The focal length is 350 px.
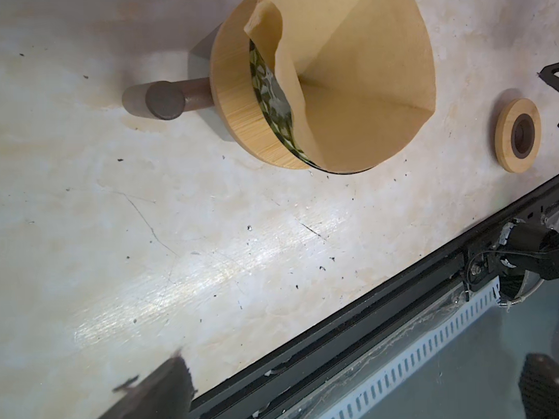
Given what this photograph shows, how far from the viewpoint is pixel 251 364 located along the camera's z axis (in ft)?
1.156

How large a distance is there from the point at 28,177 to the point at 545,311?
73.4cm

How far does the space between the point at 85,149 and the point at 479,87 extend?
17.23 inches

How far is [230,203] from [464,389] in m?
0.445

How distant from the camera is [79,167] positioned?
27.3 cm

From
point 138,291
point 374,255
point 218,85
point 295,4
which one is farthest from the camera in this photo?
point 374,255

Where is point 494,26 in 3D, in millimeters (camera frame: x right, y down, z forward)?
(290, -232, 407)

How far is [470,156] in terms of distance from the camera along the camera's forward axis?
426mm

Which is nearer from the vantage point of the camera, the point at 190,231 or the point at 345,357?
the point at 190,231

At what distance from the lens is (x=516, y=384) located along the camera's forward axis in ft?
1.818

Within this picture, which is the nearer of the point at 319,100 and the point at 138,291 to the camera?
the point at 319,100

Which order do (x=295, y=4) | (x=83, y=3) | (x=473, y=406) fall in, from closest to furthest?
1. (x=295, y=4)
2. (x=83, y=3)
3. (x=473, y=406)

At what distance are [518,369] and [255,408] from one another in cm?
48.1

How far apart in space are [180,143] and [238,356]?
0.612 feet

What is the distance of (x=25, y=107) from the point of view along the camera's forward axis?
0.257 meters

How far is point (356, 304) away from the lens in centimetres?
39.0

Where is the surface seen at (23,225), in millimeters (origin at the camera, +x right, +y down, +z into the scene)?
(-161, 8, 268)

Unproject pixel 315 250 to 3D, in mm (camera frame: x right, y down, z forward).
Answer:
(39, 38, 357)

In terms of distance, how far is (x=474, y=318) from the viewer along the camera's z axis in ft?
1.560

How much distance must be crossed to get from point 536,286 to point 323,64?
55.7cm

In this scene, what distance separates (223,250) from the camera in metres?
0.322

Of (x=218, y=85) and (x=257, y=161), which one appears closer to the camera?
(x=218, y=85)

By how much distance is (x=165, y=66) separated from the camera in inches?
10.99
